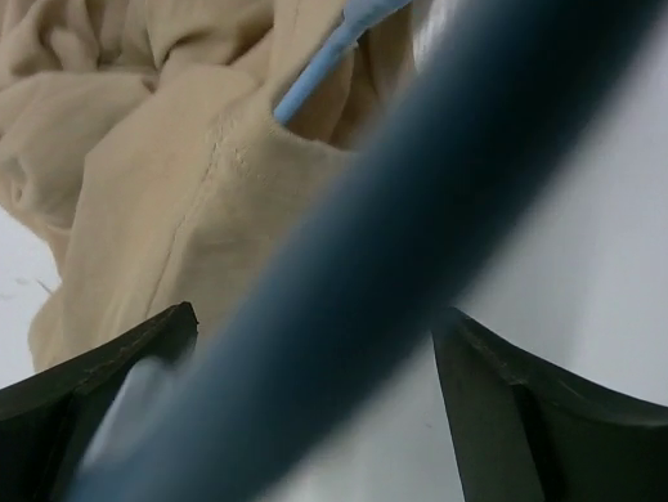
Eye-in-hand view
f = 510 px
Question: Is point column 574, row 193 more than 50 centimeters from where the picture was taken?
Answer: no

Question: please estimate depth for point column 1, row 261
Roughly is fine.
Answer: 36 centimeters

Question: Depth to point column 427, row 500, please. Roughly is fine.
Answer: 31 centimeters

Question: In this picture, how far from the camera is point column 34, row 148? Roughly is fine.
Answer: 22 centimeters

